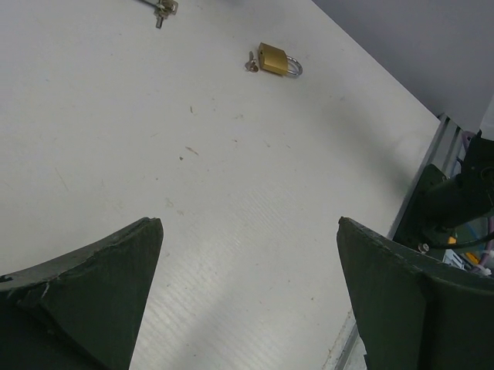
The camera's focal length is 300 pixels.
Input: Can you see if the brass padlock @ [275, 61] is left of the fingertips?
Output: No
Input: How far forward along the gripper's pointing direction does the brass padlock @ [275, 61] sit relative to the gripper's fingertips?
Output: ~33.5 cm
